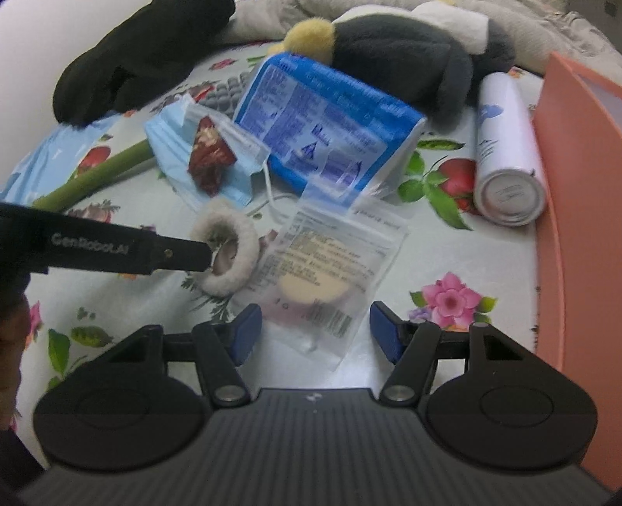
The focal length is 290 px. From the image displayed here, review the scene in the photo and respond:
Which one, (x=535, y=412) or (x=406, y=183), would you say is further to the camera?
(x=406, y=183)

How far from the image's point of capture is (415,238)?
0.20 meters

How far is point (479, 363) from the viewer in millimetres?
62

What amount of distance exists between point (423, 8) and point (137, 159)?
39.1cm

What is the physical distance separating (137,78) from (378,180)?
0.47 metres

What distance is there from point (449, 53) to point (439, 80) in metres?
0.03

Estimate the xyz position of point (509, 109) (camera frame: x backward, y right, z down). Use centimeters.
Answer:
(-19.9, 17.6, -12.0)

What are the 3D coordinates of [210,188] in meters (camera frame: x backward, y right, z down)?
(-0.246, -0.096, -0.047)

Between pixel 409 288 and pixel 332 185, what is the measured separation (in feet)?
0.30

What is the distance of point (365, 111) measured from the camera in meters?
0.18

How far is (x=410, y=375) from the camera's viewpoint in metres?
0.06

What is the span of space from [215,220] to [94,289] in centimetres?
14.2

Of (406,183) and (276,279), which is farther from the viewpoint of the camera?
(406,183)

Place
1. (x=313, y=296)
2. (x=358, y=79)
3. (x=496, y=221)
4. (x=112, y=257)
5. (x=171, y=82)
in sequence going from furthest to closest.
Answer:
1. (x=171, y=82)
2. (x=358, y=79)
3. (x=496, y=221)
4. (x=313, y=296)
5. (x=112, y=257)

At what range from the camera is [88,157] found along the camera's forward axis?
1.138ft

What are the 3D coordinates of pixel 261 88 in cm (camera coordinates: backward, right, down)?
(-21.7, -4.7, -12.8)

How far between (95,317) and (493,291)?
1.013 ft

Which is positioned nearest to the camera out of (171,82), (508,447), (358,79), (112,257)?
(508,447)

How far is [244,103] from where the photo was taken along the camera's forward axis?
228 mm

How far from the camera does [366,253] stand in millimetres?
191

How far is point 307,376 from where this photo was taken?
0.498ft

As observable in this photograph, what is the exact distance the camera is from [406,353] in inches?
2.91

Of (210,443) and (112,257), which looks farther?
(112,257)
